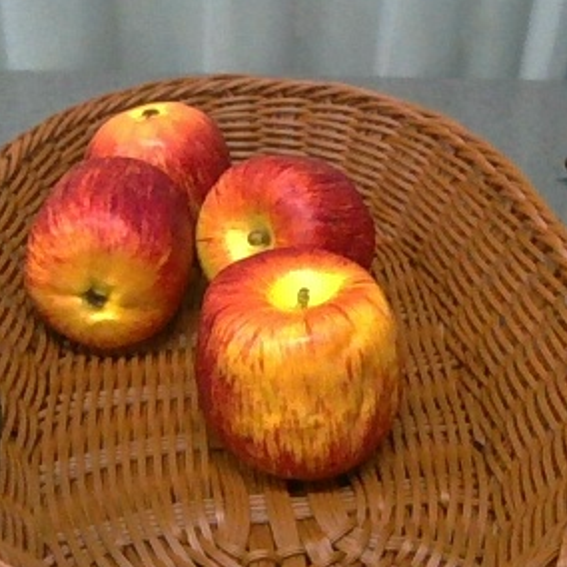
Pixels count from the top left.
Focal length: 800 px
- What's the distance to the largest apple at (294, 362) from the camera position?
- 23.8 centimeters.
- What's the grasp width for the largest apple at (294, 362)?
- 6.4 centimeters.
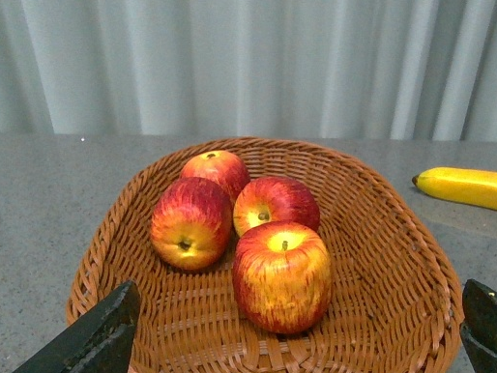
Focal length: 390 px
- What's the distance to the big yellow-red apple at (281, 275) from the camera position?
- 23.7 centimeters.
- What's the grasp width for the big yellow-red apple at (281, 275)?
- 6.3 centimeters.
